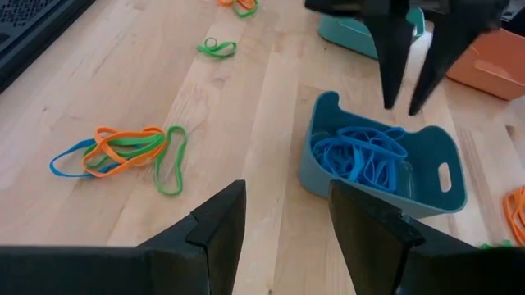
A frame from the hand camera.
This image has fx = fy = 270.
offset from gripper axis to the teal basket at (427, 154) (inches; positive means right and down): [7, 2]
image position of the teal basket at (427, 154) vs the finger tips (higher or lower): higher
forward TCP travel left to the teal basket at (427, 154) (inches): 7
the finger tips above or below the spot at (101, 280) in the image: above
